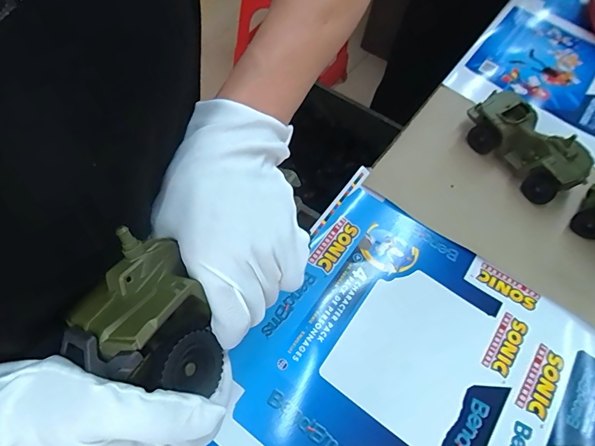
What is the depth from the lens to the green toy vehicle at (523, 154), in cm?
60.0
